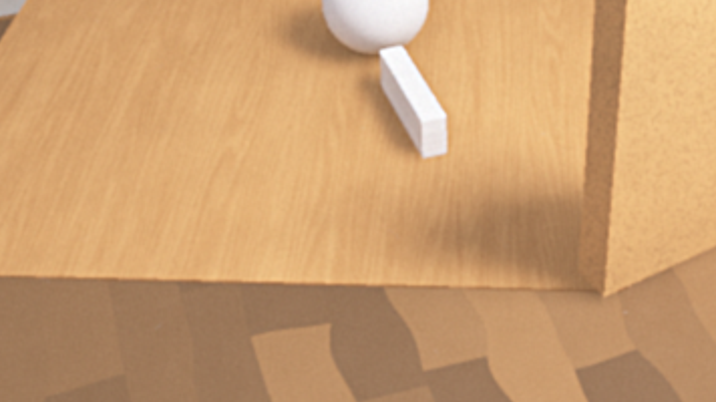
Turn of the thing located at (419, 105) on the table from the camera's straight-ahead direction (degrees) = 13
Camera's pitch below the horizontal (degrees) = 38
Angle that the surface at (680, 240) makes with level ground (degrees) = 90
